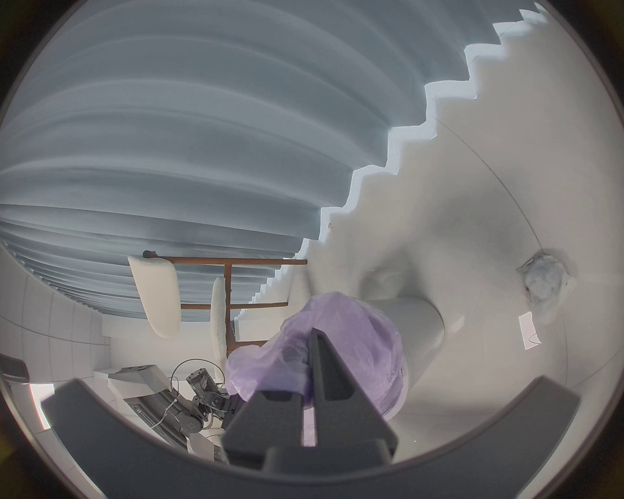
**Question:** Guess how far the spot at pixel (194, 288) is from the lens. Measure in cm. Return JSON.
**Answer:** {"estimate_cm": 109.7}

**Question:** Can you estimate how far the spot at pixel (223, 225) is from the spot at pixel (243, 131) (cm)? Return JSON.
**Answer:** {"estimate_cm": 30.0}

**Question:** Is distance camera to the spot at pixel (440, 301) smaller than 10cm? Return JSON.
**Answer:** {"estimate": false}

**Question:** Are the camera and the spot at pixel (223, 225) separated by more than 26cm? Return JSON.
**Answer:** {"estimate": true}

